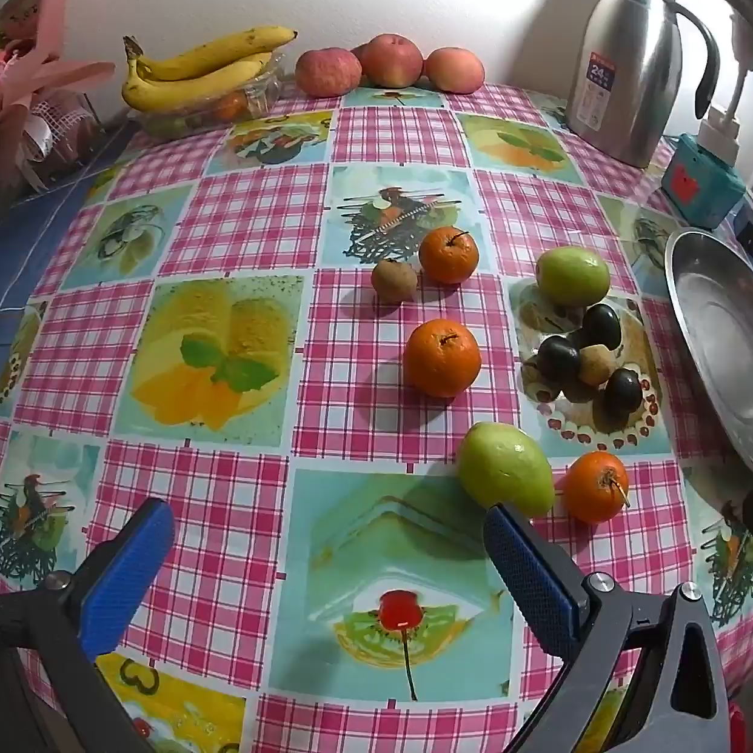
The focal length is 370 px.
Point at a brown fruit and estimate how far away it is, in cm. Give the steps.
Location: (391, 277)
Edges: (370, 281), (416, 281)
Size in the image = 416 − 370 = 46 px
Physical size ≈ 2.7 cm
Distance = focal length × physical size ÷ size in the image = 370 × 2.7 ÷ 46 = 21.7 cm
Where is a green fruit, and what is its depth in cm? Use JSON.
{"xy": [499, 464], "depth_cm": 14.4}
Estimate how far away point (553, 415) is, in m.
0.181
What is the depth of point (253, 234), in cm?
25.9
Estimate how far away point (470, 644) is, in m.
0.137
